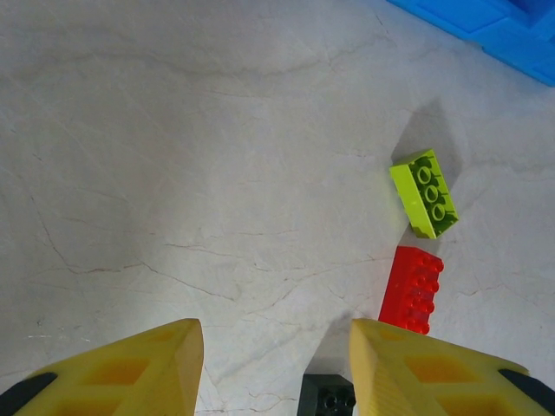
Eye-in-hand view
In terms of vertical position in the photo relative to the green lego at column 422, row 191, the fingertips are further down.
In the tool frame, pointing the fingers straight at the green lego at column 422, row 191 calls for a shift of 115mm to the right and 29mm down.
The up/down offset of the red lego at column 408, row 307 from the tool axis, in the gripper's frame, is 102mm down.
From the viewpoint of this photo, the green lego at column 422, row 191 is 260mm away.
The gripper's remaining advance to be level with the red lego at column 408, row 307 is 124mm.
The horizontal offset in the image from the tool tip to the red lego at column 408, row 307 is 99mm to the right.
